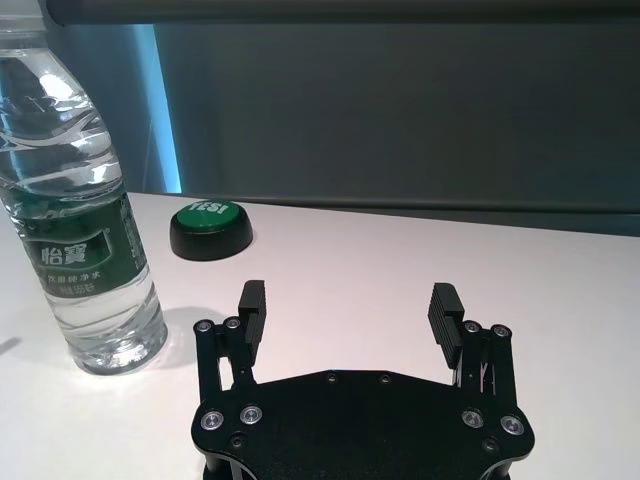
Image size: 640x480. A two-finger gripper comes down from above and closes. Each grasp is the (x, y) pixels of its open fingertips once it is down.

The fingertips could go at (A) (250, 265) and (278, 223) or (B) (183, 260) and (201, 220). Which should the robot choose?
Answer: B

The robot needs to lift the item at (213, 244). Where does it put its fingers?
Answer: [[167, 239], [255, 233]]

